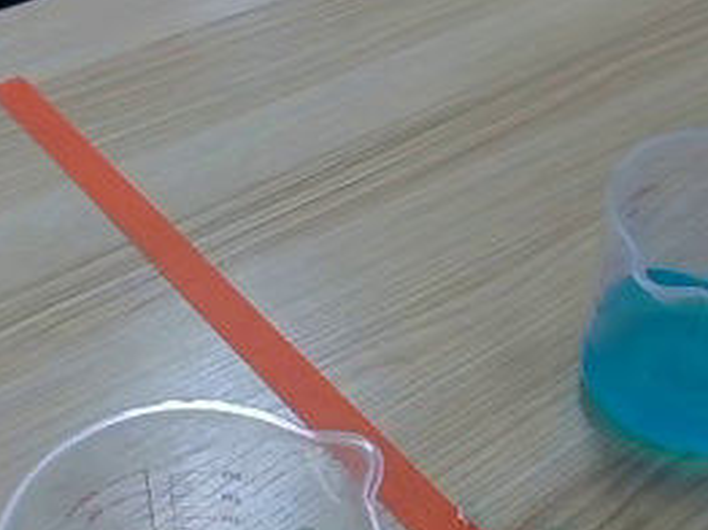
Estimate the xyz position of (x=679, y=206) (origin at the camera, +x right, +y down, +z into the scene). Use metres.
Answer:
(0.120, -0.020, 0.404)

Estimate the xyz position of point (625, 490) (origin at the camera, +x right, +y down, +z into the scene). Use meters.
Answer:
(0.097, 0.081, 0.377)

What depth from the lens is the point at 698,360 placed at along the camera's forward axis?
35.9cm

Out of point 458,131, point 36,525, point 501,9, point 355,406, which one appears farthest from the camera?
point 501,9

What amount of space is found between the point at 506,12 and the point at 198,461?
40.0 centimetres

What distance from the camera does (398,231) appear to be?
1.557 ft

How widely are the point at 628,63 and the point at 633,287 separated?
26.0cm

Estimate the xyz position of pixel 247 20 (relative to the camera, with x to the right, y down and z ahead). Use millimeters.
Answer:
(-58, -130, 593)

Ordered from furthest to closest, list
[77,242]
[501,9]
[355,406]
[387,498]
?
[501,9], [77,242], [355,406], [387,498]

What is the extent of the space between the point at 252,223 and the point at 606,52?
0.767ft

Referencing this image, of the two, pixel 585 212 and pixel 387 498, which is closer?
pixel 387 498

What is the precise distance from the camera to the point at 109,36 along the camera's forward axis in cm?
57.3

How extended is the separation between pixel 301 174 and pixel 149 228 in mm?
77

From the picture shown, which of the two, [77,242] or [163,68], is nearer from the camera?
[77,242]

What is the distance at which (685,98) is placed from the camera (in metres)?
0.565

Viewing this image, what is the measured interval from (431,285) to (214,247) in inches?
3.69

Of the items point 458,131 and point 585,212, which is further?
point 458,131

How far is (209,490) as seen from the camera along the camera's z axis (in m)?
0.293

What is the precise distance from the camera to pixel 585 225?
0.485 m

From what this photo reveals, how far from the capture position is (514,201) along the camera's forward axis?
0.494 meters

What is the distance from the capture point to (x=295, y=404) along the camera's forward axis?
395 millimetres

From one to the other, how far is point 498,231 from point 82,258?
18.1 cm

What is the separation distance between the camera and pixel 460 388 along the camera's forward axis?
0.409 meters
